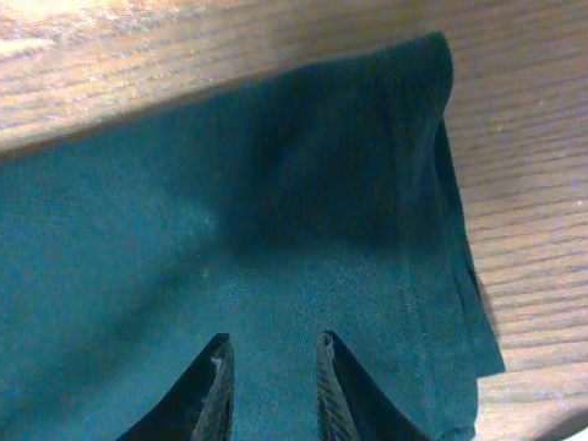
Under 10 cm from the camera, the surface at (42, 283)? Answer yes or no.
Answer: no
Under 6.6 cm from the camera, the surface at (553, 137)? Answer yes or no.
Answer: no
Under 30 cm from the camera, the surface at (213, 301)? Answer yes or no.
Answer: yes
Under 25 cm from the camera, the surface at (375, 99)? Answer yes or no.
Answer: yes
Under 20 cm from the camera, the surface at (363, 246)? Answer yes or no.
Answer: yes
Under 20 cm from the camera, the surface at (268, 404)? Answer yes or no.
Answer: yes
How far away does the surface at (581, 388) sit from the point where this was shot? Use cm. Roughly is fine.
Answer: 16 cm
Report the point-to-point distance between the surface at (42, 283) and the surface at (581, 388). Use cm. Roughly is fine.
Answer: 22 cm
